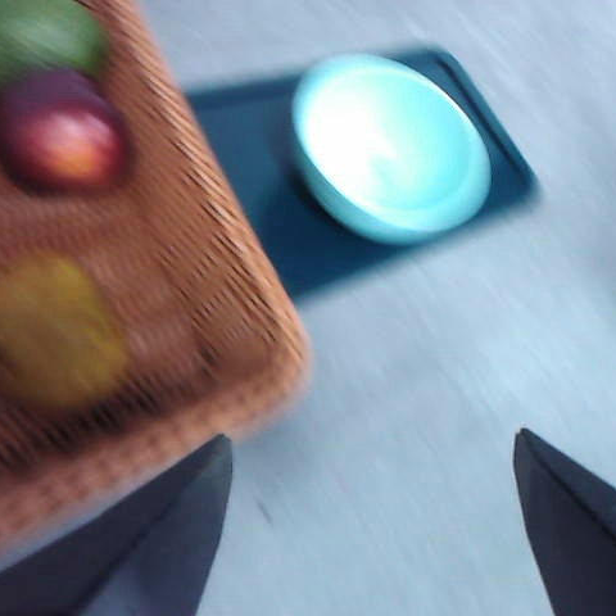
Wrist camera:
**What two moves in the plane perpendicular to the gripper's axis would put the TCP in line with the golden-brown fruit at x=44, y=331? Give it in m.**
Shift 0.139 m left and 0.023 m down.

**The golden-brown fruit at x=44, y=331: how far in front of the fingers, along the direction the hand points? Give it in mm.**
120 mm forward.

